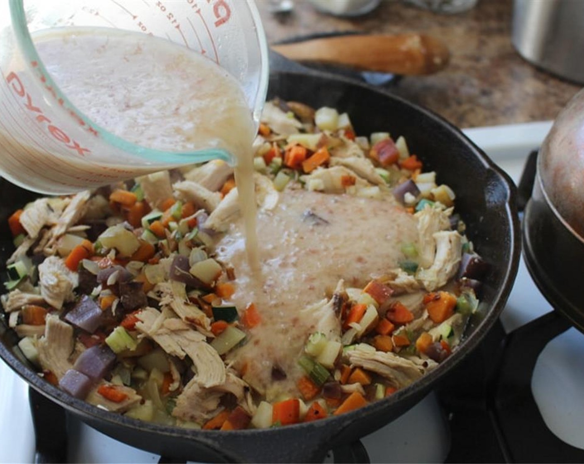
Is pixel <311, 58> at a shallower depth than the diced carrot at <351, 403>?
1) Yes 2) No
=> 2
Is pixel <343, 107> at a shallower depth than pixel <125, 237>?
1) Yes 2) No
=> 2
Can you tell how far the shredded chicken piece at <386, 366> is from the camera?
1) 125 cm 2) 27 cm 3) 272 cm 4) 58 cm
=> 4
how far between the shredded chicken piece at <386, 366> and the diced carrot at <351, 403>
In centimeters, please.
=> 3 cm.
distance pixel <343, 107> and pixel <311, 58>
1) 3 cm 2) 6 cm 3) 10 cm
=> 3
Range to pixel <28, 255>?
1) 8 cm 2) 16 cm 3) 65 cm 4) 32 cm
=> 3
